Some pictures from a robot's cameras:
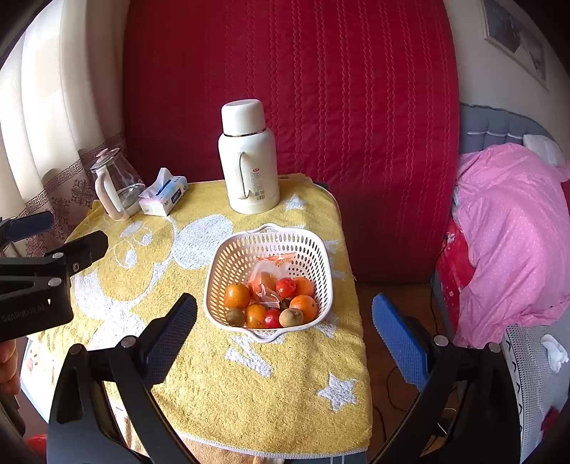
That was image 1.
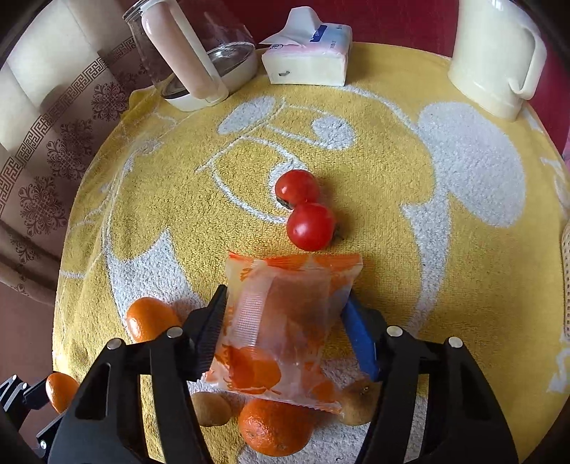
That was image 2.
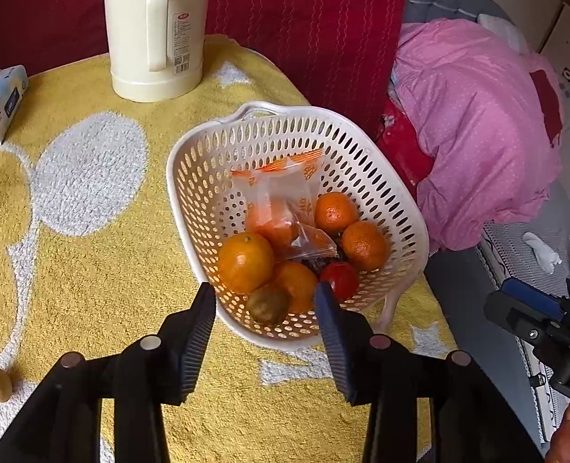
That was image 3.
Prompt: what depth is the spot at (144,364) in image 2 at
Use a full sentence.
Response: Seen from the camera, the spot at (144,364) in image 2 lies at a depth of 6.0 centimeters.

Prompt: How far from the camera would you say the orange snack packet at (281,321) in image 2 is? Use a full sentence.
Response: Measured from the camera, the orange snack packet at (281,321) in image 2 is 9.3 centimeters away.

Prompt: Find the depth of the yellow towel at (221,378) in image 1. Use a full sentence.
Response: The yellow towel at (221,378) in image 1 lies at roughly 24.3 centimeters from the camera.

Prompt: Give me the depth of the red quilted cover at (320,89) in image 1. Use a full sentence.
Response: In camera coordinates, the red quilted cover at (320,89) in image 1 has a depth of 76.1 centimeters.

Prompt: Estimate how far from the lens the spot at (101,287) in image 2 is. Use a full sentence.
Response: From the lens, the spot at (101,287) in image 2 is about 16.5 centimeters away.

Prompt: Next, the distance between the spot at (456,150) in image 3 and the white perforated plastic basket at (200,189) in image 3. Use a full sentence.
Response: Measured in 3D, the distance from the spot at (456,150) in image 3 to the white perforated plastic basket at (200,189) in image 3 is 93.8 centimeters.

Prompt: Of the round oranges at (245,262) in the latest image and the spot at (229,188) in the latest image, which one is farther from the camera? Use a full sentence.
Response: Measured from the camera, the farther of the spot at (229,188) in the latest image and the round oranges at (245,262) in the latest image is the spot at (229,188) in the latest image.

